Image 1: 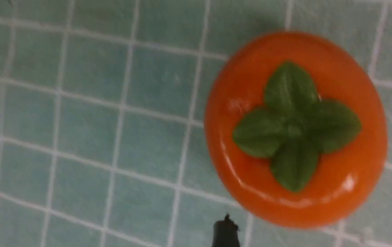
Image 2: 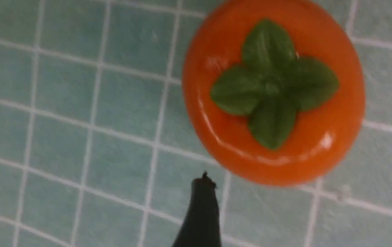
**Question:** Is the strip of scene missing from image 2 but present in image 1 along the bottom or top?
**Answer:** top

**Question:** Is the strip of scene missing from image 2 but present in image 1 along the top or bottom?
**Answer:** top

